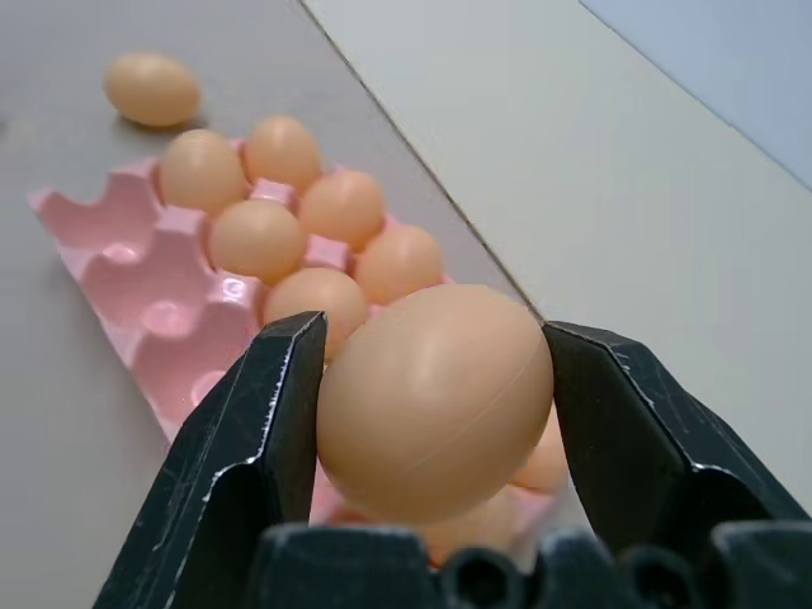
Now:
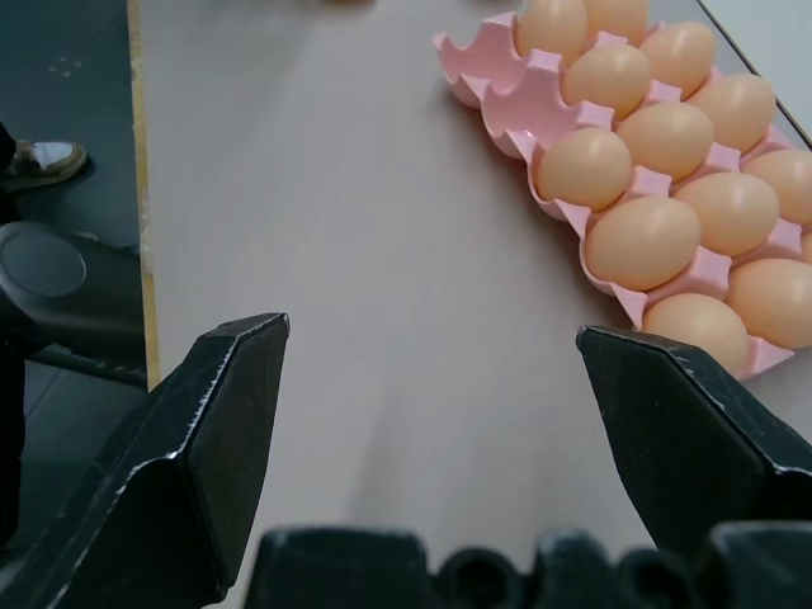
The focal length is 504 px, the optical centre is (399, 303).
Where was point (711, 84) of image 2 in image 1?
[386, 231]
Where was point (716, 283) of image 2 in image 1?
hidden
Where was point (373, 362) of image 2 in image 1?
out of view
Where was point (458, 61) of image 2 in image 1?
[82, 220]
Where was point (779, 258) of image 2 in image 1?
hidden
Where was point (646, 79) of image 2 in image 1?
[299, 239]
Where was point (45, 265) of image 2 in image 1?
out of view
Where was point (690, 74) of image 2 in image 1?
[359, 224]
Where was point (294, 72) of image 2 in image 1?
out of view
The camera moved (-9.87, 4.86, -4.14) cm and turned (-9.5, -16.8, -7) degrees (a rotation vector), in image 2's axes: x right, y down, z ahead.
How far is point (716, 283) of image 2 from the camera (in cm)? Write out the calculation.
Match in image 1: hidden, so can't triangulate
Estimated depth ≈ 21.3 cm
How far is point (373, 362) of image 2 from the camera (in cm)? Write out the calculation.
Match in image 1: out of view, so can't triangulate
Estimated depth ≈ 21.6 cm
